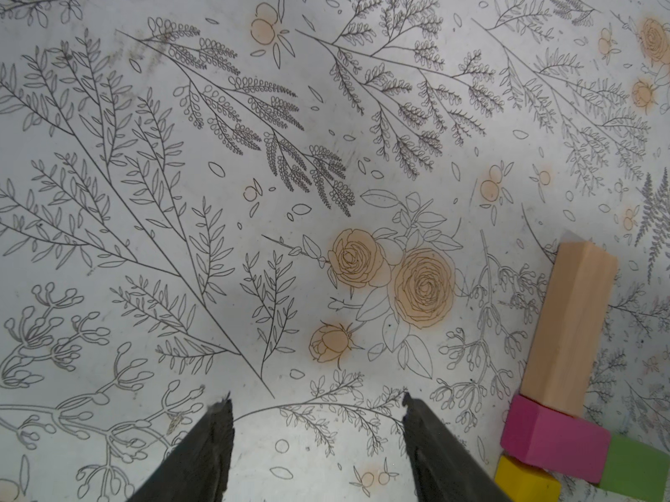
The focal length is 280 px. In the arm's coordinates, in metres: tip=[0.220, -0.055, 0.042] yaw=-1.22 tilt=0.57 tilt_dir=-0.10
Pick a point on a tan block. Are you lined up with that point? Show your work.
Tan block: at (572, 325)
Where the gripper would land: (292, 375)
Gap right in the picture ≈ 0.151 m
Gap up in the picture ≈ 0.015 m
Picture right, in the arm's axes = (cos(yaw), sin(yaw)) = (cos(-1.22), sin(-1.22)) = (0.344, -0.939)
Picture up, in the arm's axes = (-sin(yaw), cos(yaw)) = (0.939, 0.344)
Move = gap right * picture right + gap up * picture up = 0.151 * (0.344, -0.939) + 0.015 * (0.939, 0.344) = (0.066, -0.137) m
Goal = tip + move = (0.220, -0.055) + (0.066, -0.137) = (0.286, -0.192) m
Distance to move = sqrt(0.066^2 + (-0.137)^2) = 0.152 m
Lined up (within 0.02 m)? 0.152 >= 0.02, so no
